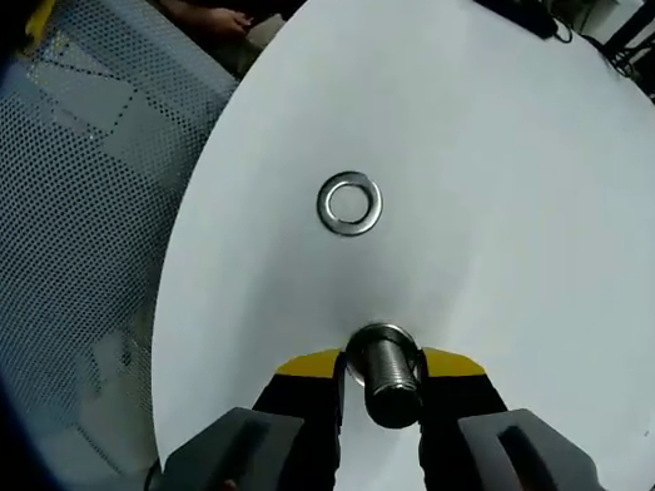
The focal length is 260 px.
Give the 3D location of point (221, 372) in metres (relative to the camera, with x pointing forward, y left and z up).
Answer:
(0.152, 0.074, -0.084)

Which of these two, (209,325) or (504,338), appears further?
(209,325)

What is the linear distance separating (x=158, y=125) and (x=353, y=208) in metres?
0.15

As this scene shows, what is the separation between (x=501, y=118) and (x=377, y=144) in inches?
3.83

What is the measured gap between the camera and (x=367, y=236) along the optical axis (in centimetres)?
14.8

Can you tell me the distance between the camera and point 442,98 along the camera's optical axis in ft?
0.49

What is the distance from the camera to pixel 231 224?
0.522 ft

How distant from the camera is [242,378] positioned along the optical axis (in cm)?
15.0

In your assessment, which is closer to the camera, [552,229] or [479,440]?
[479,440]

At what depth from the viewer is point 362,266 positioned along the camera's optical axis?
0.15 metres

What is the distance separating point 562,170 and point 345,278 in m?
0.18

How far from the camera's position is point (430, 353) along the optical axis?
96 millimetres

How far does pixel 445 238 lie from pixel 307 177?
0.293 feet

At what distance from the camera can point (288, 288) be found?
0.15 meters

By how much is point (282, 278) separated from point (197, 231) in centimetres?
6.8

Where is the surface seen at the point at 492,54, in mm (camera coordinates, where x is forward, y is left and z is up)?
(148, -134, 165)

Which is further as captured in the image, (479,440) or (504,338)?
(504,338)

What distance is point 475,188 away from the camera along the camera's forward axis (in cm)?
14.2

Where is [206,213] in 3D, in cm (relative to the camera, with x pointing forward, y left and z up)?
(16.2, 8.2, 2.0)

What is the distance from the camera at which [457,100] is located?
14.8 centimetres

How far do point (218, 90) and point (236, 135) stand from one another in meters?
0.04
